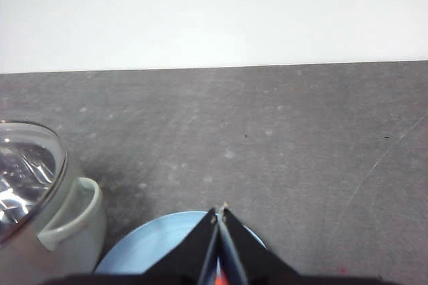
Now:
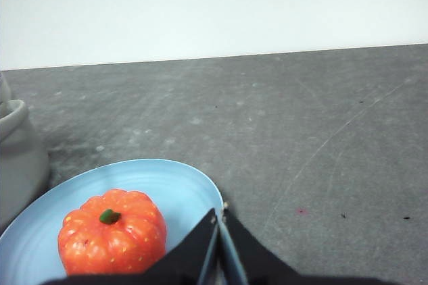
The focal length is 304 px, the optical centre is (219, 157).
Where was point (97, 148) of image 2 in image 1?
[139, 185]
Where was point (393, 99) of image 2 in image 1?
[417, 136]
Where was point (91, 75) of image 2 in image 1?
[112, 85]
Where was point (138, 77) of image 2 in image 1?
[160, 91]
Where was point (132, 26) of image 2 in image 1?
[150, 34]
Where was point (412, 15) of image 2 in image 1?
out of view
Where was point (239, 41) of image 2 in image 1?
[259, 51]
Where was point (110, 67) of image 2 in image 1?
[129, 75]
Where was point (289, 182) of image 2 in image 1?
[328, 235]
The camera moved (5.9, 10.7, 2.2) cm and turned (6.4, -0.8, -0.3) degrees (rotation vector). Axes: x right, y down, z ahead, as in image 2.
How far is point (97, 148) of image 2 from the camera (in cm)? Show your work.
In image 1: (139, 185)
Lens distortion: small
Corrected for the turn = (139, 185) rotated by (-6.4, 0.8, 0.3) degrees = (142, 219)
Shift in y = 219 - 148 = 71 px
Pixels from centre = 219 - 157 = 62 px
Depth = (focal length * move down - pixels from centre * move ahead) / shift = (304 * 10.7 - 62 * 2.2) / 71 = (3252.8 - 136.4) / 71 = 3116.4 / 71 = 43.9 cm
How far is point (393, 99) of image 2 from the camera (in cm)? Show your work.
In image 1: (417, 136)
Lens distortion: small
Corrected for the turn = (417, 136) rotated by (-6.4, 0.8, 0.3) degrees = (423, 171)
Shift in y = 171 - 99 = 72 px
Pixels from centre = 171 - 157 = 14 px
Depth = (focal length * move down - pixels from centre * move ahead) / shift = (304 * 10.7 - 14 * 2.2) / 72 = (3252.8 - 30.8) / 72 = 3222 / 72 = 44.8 cm
